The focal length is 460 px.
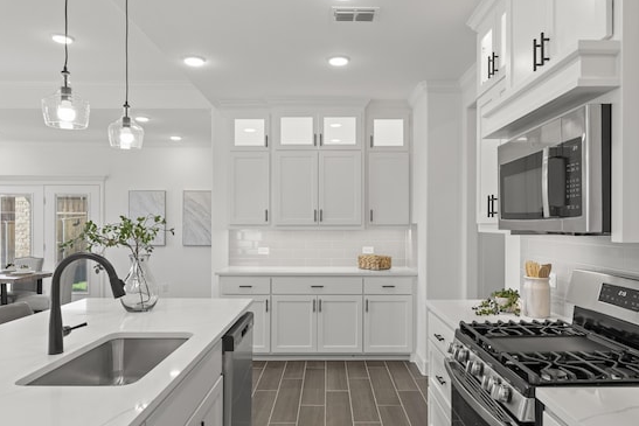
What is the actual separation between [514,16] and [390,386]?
2923 mm

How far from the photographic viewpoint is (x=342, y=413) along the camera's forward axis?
3.29 meters

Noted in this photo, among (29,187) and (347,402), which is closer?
(347,402)

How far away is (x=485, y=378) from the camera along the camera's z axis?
162 cm

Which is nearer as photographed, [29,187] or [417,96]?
[417,96]

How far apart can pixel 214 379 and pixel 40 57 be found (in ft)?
11.8

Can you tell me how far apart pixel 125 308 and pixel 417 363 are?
2.89m

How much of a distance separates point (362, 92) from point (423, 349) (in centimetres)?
246

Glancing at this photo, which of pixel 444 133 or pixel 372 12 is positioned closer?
pixel 372 12

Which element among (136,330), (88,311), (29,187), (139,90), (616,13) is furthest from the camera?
(29,187)

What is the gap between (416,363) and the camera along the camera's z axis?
4.39 metres

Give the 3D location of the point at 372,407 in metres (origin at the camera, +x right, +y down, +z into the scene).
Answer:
(0.38, 1.42, 3.40)

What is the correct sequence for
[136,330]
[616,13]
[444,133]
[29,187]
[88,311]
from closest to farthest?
[616,13] < [136,330] < [88,311] < [444,133] < [29,187]

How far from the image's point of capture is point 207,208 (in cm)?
719

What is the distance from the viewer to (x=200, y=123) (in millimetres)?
5674

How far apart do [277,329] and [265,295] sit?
343 millimetres

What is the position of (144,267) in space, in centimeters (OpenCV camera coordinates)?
(-87, 27, 232)

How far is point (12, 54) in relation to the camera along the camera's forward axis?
13.2 feet

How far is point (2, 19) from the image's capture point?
3315mm

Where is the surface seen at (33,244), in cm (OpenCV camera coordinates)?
(-436, 48, 712)

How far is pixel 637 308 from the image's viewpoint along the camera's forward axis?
168 cm

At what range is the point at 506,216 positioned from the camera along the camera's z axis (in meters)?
2.16

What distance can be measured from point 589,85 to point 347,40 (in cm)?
200
